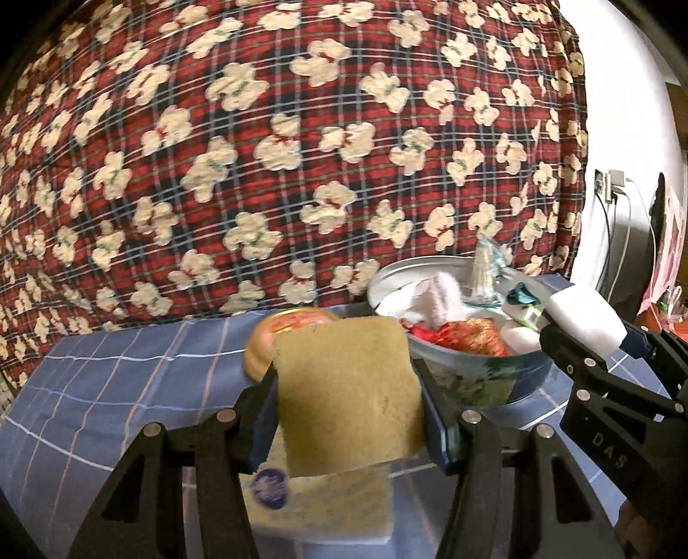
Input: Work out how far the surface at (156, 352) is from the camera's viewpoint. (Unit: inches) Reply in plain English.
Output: From the viewpoint of this photo, the surface at (156, 352) is 12.0 inches away.
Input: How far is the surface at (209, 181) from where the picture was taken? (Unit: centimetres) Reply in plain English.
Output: In camera coordinates, the surface at (209, 181) has a depth of 28.2 centimetres.
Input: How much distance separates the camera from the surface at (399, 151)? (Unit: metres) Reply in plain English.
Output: The distance between the lens and the surface at (399, 151) is 0.329 metres.
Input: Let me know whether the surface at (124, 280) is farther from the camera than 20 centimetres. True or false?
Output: True.
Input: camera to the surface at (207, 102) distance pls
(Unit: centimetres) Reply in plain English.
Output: The surface at (207, 102) appears at a camera distance of 22.8 centimetres.
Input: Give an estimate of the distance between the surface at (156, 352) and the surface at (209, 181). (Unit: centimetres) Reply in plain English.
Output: The actual distance between the surface at (156, 352) and the surface at (209, 181) is close to 25.0 centimetres.
